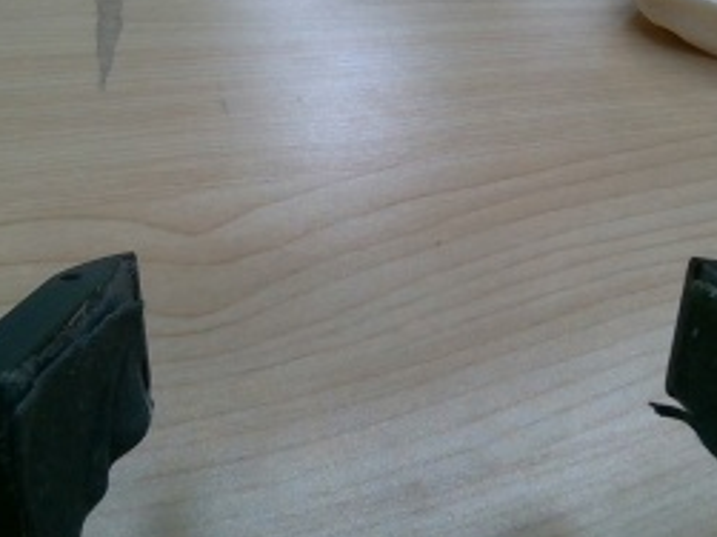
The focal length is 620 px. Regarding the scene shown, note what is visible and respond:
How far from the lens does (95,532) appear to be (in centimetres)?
10.4

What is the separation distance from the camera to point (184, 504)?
0.109 metres

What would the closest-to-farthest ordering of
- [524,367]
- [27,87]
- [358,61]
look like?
1. [524,367]
2. [27,87]
3. [358,61]

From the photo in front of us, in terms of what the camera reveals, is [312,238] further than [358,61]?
No

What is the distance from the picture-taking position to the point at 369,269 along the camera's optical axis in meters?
0.148

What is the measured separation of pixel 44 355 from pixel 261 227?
3.51 inches

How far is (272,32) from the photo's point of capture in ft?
0.691

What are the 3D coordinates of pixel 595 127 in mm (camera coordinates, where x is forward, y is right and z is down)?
(193, 73, -44)

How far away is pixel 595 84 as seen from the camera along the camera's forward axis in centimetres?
20.8

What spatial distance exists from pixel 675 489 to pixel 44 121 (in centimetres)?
17.9

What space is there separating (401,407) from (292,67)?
0.122 metres

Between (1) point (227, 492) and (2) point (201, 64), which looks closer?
(1) point (227, 492)

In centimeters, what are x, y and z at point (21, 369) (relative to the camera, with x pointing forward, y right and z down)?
(6.3, -3.5, 1.1)

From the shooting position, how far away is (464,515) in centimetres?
11.2

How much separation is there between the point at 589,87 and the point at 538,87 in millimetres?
18

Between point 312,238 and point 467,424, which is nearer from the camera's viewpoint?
point 467,424

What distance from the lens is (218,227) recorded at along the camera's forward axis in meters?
0.152

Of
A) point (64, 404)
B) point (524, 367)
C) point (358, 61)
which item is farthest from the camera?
point (358, 61)

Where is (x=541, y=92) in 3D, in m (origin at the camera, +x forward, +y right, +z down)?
(0.202, 0.059, -0.057)

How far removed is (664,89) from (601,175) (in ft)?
0.185

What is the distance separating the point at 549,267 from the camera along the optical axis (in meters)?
0.153

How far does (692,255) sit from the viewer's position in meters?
0.161

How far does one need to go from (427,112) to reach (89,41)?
111mm
